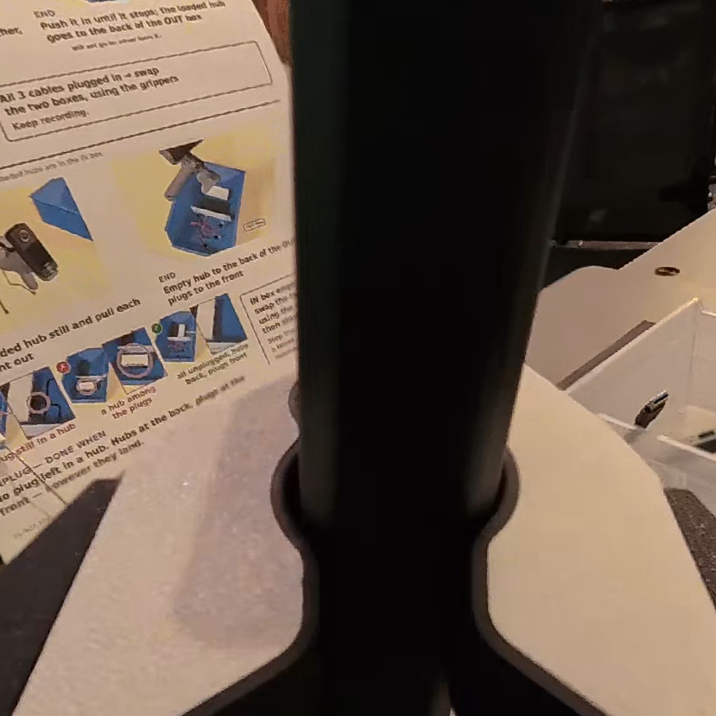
Depth comparison between the tall black USB hub at (432, 25) and pixel (449, 636): which is farther? -> Pixel (449, 636) is more distant.
Which has the lower depth value, pixel (260, 698) or pixel (204, 336)? -> Pixel (260, 698), it seems.
By how much does the camera's distance to pixel (225, 5) exceed its distance to pixel (474, 433), in cm? -> Looks like 39.9 cm.
Is it the case that pixel (636, 28) lies farther from the camera than pixel (332, 392)? -> yes
Measure how far pixel (260, 698) and pixel (636, 28) are from each other. In cm, please. -> Looks like 183.8 cm.
